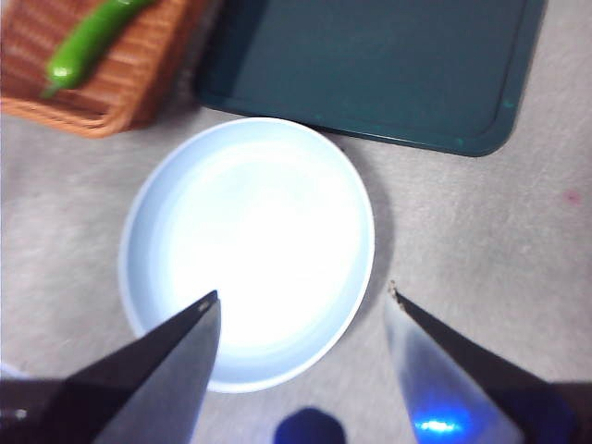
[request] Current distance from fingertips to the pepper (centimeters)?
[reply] 38.4
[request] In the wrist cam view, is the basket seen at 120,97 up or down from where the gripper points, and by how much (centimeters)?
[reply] up by 4.5
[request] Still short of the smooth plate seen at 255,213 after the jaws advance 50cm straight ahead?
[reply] No.
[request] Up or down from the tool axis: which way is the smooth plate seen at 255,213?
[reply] down
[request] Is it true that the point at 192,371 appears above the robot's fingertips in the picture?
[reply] No.
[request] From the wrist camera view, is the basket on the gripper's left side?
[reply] Yes.
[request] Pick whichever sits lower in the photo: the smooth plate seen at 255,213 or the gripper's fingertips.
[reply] The gripper's fingertips.
